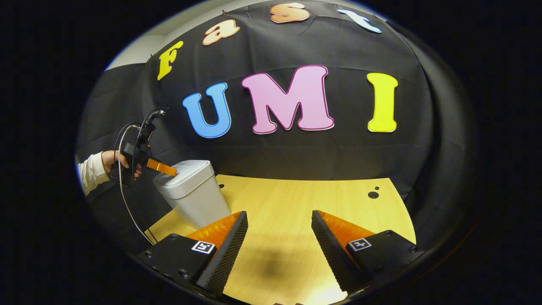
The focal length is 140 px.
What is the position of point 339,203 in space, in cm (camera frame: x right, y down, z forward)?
(29.1, 23.1, 49.8)

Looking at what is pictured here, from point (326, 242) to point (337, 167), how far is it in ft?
1.881

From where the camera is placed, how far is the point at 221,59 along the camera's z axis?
0.474 metres

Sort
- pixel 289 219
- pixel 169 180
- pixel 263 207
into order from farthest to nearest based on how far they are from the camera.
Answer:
pixel 263 207 → pixel 289 219 → pixel 169 180

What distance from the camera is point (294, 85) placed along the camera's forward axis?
458mm

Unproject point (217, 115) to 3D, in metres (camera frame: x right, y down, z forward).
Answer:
(-0.290, -0.238, 0.637)

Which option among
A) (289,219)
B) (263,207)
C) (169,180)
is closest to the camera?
(169,180)

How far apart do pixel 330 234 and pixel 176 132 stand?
1070 mm

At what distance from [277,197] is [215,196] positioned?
0.929ft

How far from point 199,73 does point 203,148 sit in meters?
0.533

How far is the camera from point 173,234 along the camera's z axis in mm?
65

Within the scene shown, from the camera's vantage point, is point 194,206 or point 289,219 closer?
point 194,206

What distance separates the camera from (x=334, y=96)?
43.5cm

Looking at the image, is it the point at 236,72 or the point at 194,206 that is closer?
the point at 194,206

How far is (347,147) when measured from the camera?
526 mm

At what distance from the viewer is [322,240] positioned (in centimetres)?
9.5

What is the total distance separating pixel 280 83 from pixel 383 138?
51.7 cm

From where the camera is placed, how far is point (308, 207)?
51.4cm

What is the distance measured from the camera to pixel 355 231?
8.2 cm

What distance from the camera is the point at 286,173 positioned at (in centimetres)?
70.2

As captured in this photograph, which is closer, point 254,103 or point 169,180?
point 169,180

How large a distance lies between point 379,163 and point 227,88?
846 mm

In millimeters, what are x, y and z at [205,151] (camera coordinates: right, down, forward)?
(-437, -36, 801)
